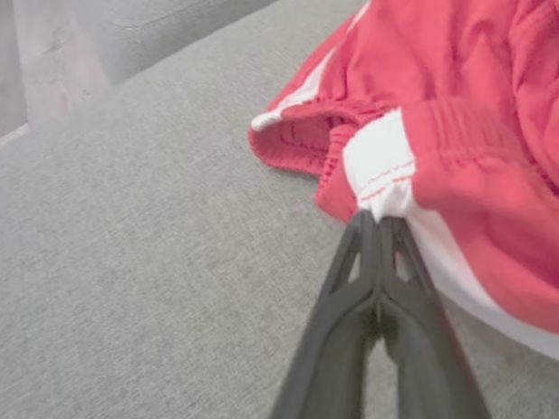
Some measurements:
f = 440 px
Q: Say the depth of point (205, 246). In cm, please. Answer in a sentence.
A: From the lens, point (205, 246) is about 22.0 cm away.
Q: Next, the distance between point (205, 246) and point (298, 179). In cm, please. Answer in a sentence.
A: The real-world distance between point (205, 246) and point (298, 179) is approximately 5.4 cm.
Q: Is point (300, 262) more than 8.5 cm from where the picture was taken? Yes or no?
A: yes
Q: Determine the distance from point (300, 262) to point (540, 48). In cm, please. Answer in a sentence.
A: Point (540, 48) lies at a distance from point (300, 262) of about 14.1 cm.
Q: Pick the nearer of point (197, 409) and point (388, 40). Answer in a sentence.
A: For point (197, 409) versus point (388, 40), closer to the camera is point (197, 409).
